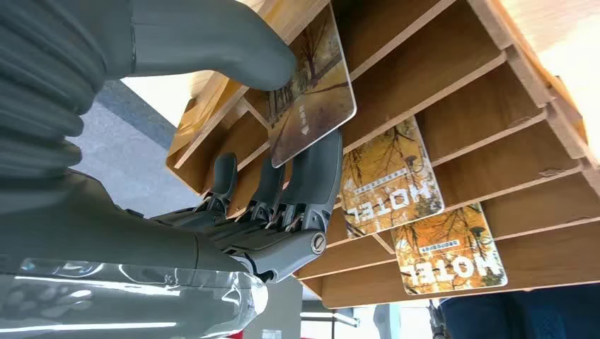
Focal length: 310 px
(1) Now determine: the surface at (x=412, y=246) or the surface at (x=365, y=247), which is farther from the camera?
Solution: surface at (x=365, y=247)
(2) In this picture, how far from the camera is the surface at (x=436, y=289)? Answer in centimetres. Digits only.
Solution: 19.7
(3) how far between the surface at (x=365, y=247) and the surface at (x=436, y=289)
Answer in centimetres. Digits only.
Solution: 5.9
